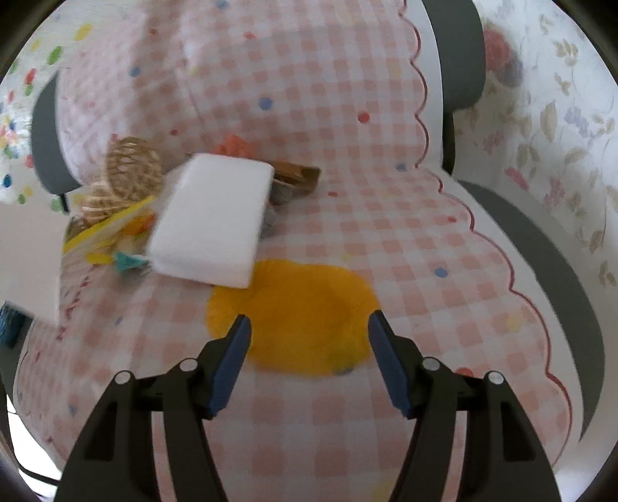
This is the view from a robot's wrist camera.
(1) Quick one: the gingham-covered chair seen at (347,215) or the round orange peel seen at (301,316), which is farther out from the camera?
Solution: The gingham-covered chair
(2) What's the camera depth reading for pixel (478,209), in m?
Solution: 0.200 m
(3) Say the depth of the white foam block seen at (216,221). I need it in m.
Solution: 0.145 m
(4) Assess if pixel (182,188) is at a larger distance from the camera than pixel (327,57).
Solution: No
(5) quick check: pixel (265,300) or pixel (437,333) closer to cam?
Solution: Pixel (437,333)
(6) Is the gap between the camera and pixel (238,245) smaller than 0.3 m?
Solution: Yes
